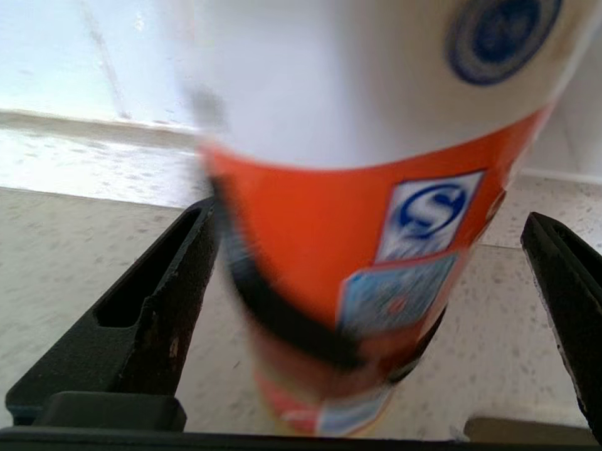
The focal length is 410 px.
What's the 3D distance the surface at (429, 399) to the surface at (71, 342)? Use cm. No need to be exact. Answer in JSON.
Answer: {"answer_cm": 14}
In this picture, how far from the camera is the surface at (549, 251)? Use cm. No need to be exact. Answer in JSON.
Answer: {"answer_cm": 10}
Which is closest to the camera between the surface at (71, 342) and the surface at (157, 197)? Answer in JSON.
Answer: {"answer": "surface at (71, 342)"}
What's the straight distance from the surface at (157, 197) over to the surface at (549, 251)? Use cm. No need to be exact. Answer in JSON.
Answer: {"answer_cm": 20}
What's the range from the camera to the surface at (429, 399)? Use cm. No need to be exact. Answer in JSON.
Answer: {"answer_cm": 17}
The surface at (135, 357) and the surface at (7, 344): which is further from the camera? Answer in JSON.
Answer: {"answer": "surface at (7, 344)"}
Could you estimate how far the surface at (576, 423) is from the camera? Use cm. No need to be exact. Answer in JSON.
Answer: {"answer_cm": 16}
